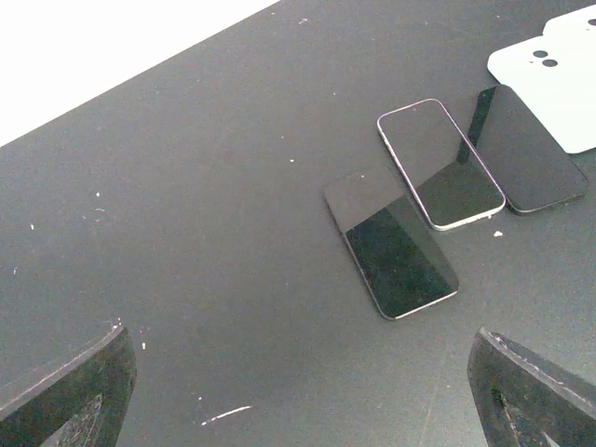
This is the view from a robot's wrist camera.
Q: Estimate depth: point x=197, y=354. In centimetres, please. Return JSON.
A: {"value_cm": 32.0}
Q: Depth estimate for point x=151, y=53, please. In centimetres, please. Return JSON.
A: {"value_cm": 53.2}
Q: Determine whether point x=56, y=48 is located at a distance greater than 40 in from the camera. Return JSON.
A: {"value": false}
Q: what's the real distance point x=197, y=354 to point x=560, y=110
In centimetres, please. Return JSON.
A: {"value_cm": 42.1}
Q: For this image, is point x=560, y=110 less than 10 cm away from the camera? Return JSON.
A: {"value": false}
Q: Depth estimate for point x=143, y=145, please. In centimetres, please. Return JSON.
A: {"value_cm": 46.1}
